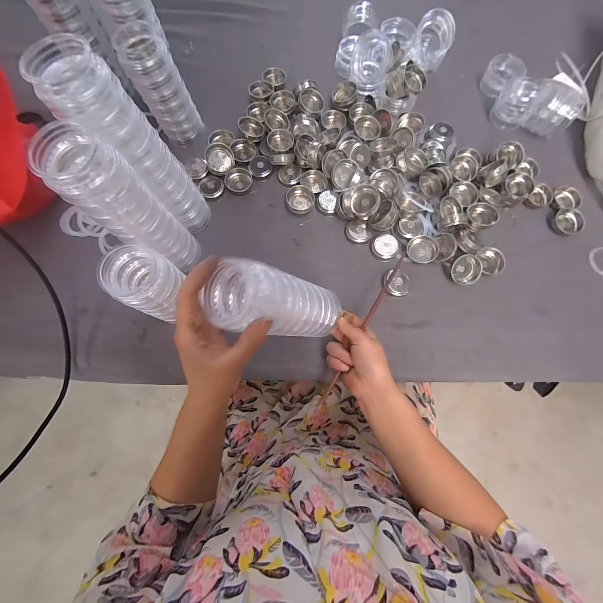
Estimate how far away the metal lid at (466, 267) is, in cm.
40.8
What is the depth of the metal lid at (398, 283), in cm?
41.1
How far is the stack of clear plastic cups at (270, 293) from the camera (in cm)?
29.3
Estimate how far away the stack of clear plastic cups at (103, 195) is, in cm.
32.6
